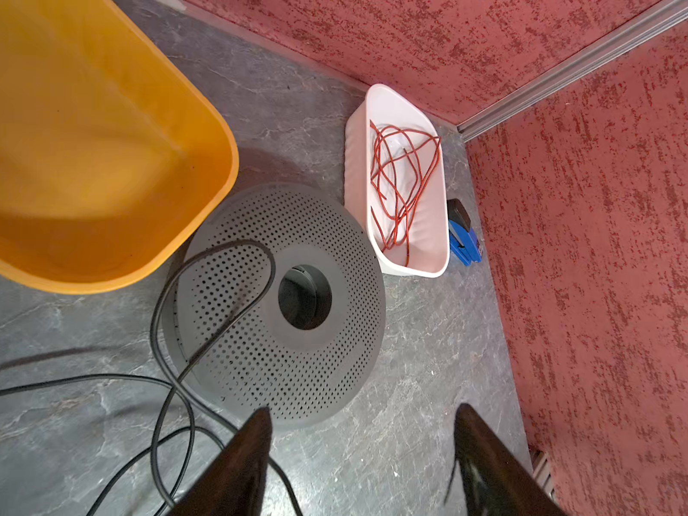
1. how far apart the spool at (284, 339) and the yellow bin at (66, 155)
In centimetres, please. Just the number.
21.0
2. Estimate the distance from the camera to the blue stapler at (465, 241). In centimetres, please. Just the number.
51.8
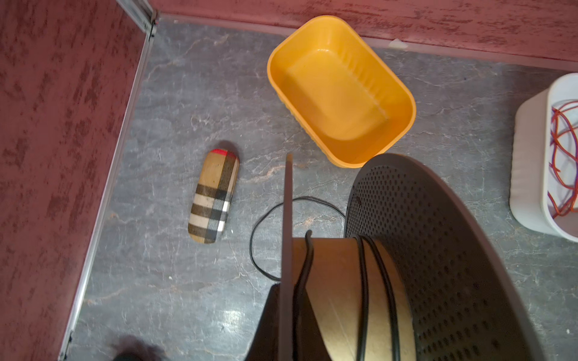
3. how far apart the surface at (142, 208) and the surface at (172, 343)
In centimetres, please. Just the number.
23.6
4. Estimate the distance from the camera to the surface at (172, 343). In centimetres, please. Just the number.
36.0
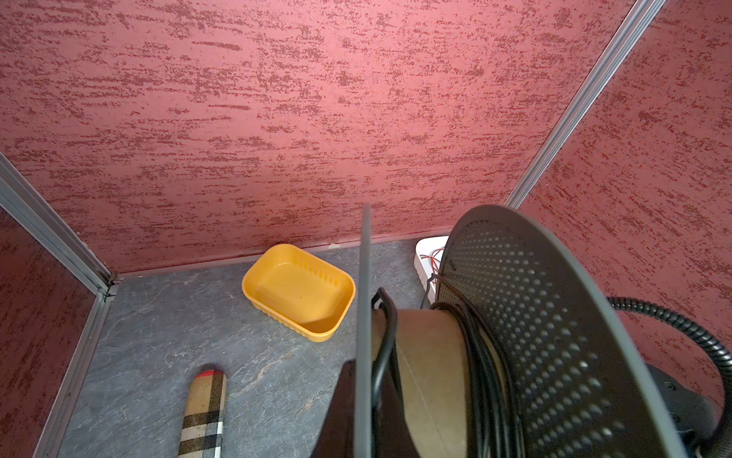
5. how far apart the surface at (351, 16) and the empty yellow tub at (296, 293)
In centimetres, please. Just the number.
54.5
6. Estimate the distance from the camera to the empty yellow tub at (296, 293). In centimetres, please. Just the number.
64.8
